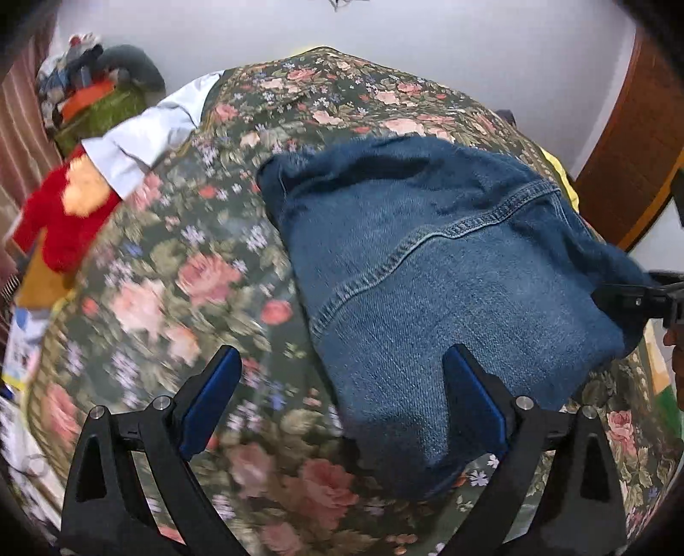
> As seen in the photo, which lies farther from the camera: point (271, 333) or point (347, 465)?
Point (271, 333)
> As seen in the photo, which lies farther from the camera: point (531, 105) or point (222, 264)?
Point (531, 105)
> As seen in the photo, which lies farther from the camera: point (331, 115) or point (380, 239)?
Point (331, 115)
